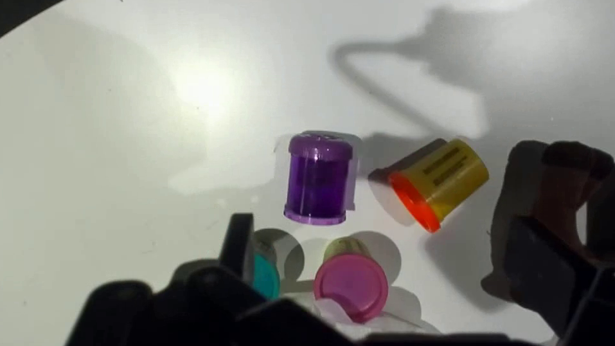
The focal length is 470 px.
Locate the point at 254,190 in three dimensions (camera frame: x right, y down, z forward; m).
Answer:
(-0.042, 0.014, 0.373)

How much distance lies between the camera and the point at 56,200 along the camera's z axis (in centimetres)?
38.2

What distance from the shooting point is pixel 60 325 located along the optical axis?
404 millimetres

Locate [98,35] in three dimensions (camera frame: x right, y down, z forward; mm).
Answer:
(-160, -106, 355)

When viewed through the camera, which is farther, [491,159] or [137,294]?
[491,159]

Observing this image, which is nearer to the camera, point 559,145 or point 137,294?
point 137,294

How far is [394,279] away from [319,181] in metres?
0.113

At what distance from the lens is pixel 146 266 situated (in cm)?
39.0

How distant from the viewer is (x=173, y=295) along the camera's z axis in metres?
0.115

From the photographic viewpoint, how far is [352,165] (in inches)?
14.39

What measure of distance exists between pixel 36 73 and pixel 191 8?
13.4 cm

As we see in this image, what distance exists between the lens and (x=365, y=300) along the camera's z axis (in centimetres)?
33.1

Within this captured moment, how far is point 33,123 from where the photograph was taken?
14.57 inches

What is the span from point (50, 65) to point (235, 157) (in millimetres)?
161

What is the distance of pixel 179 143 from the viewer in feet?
1.208

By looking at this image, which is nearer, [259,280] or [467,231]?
[259,280]

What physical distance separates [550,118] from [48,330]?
443mm

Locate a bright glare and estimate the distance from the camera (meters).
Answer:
(204,88), 0.359 meters
